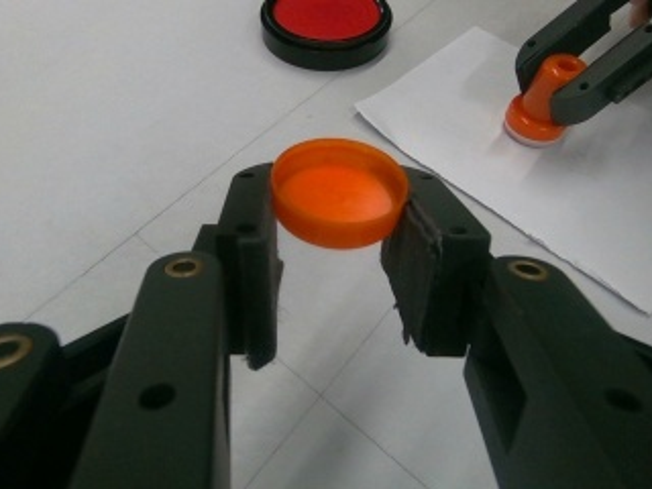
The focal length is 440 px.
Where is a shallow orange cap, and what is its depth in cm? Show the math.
Location: (339, 182)
Edge pixels: (274, 193), (406, 193)
Span in pixels = 406 - 274 = 132 px
True span: about 3.1 cm
Depth = focal length * true span / span in pixels = 440 * 3.1 / 132 = 10.3 cm
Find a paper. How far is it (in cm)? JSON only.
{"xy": [618, 196], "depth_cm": 18.0}
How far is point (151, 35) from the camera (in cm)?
23.7
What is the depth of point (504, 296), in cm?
7.2
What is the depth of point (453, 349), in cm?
9.0
